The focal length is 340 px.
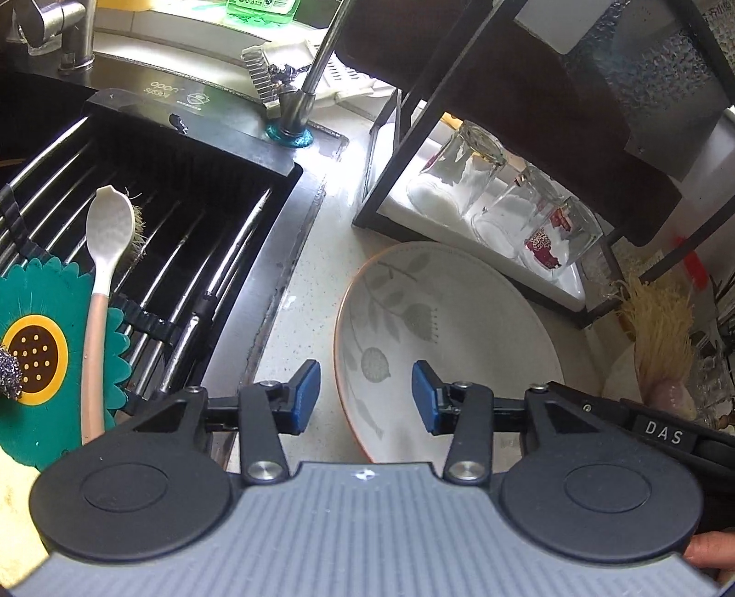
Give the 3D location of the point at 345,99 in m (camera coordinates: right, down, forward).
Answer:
(-0.022, -0.192, 0.313)

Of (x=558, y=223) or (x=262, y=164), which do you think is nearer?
(x=262, y=164)

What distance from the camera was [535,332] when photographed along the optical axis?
24.0cm

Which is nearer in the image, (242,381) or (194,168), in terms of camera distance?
(242,381)

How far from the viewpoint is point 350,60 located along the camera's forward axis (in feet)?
0.798

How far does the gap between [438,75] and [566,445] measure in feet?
0.855

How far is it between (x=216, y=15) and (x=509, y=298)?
46.2 cm

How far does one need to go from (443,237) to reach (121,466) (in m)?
0.265

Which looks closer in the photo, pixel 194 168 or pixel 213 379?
pixel 213 379

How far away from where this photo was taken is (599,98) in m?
0.176

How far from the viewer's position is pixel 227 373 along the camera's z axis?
16.4cm

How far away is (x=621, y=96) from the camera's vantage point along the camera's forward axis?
6.14 inches

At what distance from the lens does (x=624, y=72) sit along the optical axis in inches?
5.52

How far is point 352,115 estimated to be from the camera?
13.90 inches

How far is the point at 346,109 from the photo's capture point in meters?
0.351

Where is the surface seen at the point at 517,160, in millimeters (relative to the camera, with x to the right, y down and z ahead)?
(141, -121, 285)

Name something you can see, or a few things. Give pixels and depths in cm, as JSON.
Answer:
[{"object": "plate", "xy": [459, 321], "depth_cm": 24.5}]

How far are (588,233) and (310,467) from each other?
0.357m
